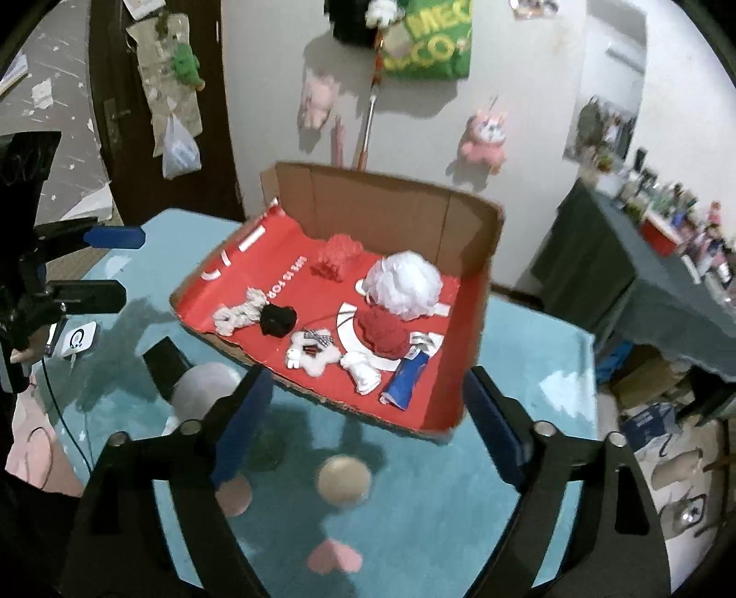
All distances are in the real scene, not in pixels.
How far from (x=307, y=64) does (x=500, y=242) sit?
124.5 cm

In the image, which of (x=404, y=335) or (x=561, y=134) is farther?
(x=561, y=134)

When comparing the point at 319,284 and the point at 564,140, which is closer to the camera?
the point at 319,284

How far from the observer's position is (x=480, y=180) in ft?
3.53

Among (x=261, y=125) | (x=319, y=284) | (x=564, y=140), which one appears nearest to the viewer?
(x=319, y=284)

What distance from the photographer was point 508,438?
68 millimetres

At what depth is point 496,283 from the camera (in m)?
1.38

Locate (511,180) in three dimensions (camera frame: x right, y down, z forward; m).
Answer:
(0.611, -0.476, 1.011)

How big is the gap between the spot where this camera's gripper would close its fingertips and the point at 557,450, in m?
0.09

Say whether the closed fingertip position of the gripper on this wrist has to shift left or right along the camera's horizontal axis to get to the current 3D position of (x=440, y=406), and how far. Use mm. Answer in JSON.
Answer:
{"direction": "right", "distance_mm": 75}

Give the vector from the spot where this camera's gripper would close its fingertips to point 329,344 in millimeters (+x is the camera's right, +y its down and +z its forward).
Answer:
(-42, 21, 184)

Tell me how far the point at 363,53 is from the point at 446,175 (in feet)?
2.16

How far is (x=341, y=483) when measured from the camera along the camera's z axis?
16.1 centimetres

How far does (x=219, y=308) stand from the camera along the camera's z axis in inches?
13.61

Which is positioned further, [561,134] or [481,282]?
[561,134]

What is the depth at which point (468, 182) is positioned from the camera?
1106 millimetres

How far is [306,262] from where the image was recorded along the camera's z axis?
1.428 ft

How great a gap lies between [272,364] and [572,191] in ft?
4.02

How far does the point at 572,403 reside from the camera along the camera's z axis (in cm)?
26.7

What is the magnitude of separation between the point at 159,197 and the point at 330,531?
4.960 ft

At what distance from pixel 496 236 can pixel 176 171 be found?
1.39m

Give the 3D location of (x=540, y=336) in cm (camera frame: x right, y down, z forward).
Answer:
(24.8, 6.1, 34.6)

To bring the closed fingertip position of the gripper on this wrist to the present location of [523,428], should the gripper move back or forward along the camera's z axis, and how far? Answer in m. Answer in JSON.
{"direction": "back", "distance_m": 0.062}

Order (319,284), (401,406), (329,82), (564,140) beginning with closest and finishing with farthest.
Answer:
(401,406) → (319,284) → (564,140) → (329,82)

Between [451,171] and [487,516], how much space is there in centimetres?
120.4

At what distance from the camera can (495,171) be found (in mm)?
963

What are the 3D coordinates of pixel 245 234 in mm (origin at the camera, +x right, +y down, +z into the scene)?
(-183, -91, 400)
